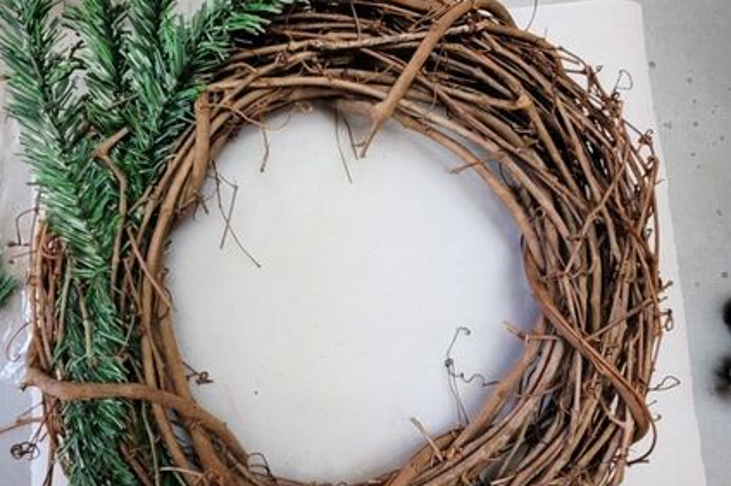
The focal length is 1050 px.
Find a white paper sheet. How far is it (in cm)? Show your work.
Pixel: (393, 305)
Edges: (37, 461), (678, 290)
Size in pixels = sqrt((678 - 37)^2 + (461 - 290)^2) = 663 px
Actual size ≈ 51.2 cm
Distance from the camera = focal length * actual size / size in pixels = 1050 * 51.2 / 663 = 81.1 cm
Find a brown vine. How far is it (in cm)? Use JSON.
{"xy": [537, 404], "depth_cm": 74.3}
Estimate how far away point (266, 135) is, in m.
0.803
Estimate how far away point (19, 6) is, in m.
0.670
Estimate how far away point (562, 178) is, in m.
0.739
